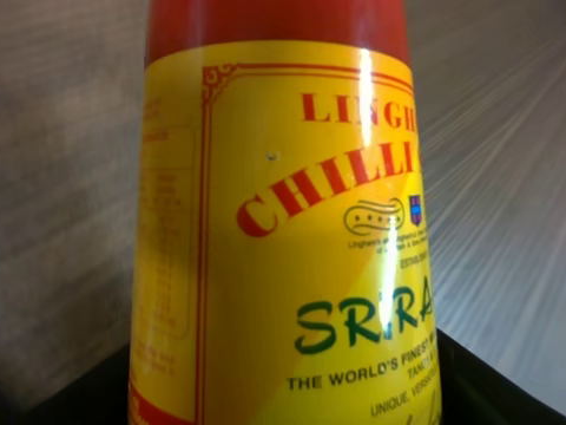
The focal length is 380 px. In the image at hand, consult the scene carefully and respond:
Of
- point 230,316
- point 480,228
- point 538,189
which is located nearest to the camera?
point 230,316

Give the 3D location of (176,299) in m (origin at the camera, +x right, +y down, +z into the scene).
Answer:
(-0.017, 0.014, 0.061)

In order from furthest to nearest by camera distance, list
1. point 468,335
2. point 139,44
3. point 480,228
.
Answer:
point 480,228 > point 468,335 > point 139,44

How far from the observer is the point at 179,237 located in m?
0.062

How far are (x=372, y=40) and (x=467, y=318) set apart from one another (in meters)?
0.206

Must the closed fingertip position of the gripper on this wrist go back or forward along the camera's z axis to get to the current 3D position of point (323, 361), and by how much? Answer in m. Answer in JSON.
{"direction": "back", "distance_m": 0.037}

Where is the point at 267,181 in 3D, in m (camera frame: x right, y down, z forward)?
(-0.002, -0.005, 0.059)

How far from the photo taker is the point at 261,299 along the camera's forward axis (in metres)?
0.058

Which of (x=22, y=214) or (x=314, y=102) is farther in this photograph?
(x=22, y=214)

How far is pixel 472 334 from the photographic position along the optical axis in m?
0.225

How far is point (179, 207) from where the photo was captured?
2.44 inches

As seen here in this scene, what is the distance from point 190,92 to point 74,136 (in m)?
0.074

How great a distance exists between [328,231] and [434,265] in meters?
0.172

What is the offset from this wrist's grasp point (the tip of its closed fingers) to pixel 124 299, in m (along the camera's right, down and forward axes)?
(-0.052, -0.007, 0.026)

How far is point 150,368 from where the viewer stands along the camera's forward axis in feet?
0.208

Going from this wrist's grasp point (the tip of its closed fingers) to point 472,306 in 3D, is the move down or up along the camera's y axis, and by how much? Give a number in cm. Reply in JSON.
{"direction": "down", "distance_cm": 2.3}

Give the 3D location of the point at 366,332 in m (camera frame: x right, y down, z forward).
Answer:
(0.013, 0.019, 0.060)

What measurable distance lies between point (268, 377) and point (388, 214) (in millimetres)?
32

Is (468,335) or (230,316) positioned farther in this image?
(468,335)

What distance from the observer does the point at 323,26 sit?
6.2cm

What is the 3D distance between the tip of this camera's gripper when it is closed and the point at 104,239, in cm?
6.8

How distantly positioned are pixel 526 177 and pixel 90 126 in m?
0.303

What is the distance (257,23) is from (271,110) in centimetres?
1.4

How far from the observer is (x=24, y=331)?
106 mm

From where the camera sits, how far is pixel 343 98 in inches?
2.45

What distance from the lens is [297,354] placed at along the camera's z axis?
0.057 meters

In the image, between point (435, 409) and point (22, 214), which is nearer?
point (435, 409)
